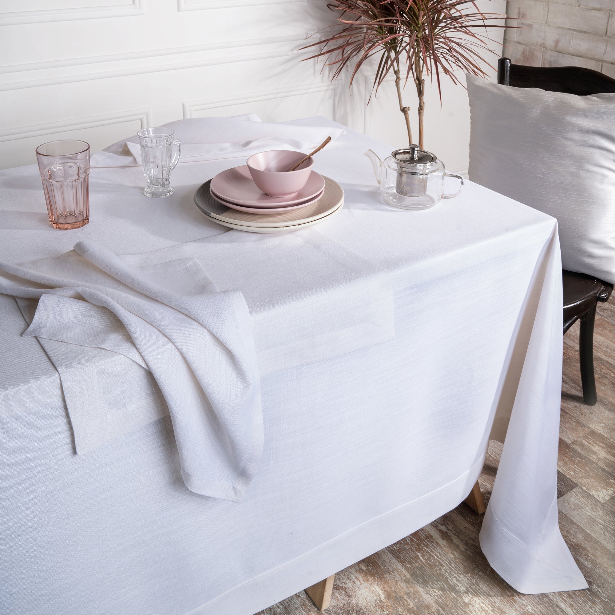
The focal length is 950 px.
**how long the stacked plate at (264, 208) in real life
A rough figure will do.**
~0.3 m

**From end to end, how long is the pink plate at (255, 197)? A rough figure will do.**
~0.2 m

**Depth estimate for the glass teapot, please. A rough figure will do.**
~1.8 m

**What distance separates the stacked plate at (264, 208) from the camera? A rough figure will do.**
~1.7 m

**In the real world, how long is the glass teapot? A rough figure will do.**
~0.2 m

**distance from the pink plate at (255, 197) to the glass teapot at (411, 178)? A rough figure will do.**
~0.3 m

